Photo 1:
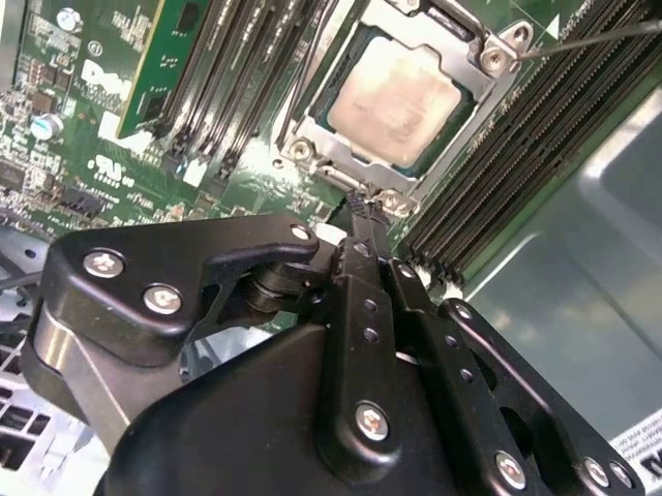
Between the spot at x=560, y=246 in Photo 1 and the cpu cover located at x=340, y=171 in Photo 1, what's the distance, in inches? 4.0 inches.
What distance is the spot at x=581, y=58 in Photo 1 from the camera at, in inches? 6.3 inches.
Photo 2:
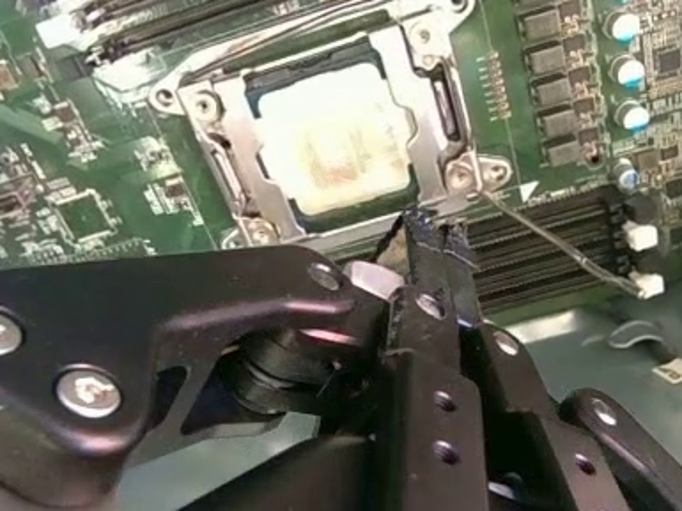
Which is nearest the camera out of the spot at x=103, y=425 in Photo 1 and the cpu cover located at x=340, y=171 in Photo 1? The spot at x=103, y=425 in Photo 1.
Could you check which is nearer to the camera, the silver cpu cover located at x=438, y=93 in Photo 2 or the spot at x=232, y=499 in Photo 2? The spot at x=232, y=499 in Photo 2.
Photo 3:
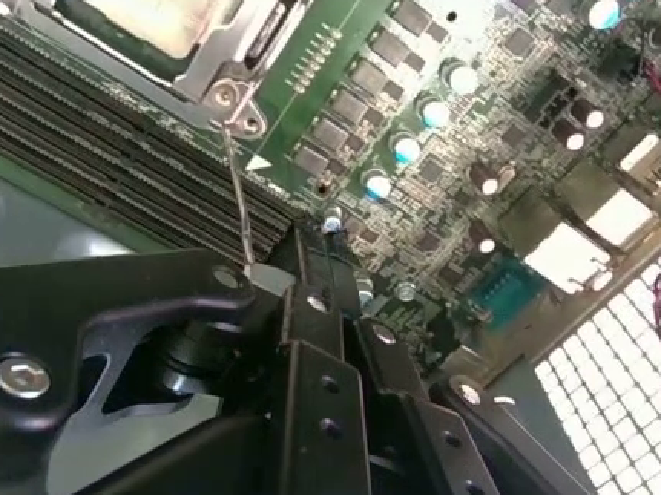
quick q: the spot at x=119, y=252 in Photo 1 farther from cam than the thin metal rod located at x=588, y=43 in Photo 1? No.
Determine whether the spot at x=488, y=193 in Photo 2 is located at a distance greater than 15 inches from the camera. No.
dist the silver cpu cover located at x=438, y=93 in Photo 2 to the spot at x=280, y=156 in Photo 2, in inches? 2.1 inches.
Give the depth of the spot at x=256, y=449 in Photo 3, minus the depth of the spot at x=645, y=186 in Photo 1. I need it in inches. -3.1 inches.
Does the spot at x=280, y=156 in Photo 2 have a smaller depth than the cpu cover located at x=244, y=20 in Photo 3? No.
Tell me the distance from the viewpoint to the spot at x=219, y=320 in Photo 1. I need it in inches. 3.9 inches.
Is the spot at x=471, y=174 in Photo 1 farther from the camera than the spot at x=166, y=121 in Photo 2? No.
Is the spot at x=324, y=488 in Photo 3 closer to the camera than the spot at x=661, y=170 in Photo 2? Yes.
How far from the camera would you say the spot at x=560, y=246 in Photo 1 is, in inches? 7.1 inches.
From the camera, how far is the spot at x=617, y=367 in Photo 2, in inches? 9.3 inches.
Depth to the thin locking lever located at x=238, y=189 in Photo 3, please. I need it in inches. 8.0 inches.
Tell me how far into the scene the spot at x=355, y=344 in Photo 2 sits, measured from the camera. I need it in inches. 4.4 inches.
